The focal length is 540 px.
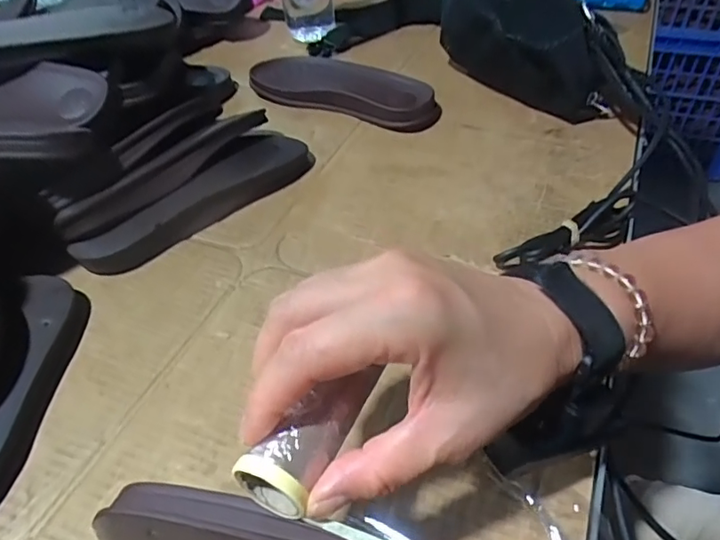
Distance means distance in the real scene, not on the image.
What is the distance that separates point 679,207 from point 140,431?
44.4cm

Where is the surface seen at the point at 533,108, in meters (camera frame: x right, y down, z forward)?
(0.173, -0.160, 0.536)

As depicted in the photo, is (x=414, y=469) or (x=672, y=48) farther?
(x=672, y=48)

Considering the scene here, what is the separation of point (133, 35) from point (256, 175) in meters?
0.165

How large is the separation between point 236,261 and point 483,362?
0.258 metres

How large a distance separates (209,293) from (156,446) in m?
0.117

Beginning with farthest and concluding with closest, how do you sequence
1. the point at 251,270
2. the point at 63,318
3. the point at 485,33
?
the point at 485,33 → the point at 251,270 → the point at 63,318

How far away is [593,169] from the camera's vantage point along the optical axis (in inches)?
18.64

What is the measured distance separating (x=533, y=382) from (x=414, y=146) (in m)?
0.346

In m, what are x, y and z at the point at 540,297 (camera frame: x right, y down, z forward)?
(0.075, 0.012, 0.224)

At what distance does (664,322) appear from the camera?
269 millimetres

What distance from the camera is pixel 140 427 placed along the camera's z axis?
314mm

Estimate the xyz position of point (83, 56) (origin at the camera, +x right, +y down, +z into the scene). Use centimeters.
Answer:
(-23.2, -17.9, 45.1)

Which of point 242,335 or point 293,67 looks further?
point 293,67

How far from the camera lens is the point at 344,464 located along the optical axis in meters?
0.195

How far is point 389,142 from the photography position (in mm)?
515

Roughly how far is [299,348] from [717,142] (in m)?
1.757

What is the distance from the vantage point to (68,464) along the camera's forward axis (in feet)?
0.981

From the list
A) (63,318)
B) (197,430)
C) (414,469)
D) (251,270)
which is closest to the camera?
(414,469)

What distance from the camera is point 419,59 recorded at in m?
0.625

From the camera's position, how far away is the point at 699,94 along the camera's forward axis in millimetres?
1467

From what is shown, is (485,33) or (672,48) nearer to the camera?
(485,33)

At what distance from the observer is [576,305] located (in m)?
0.224
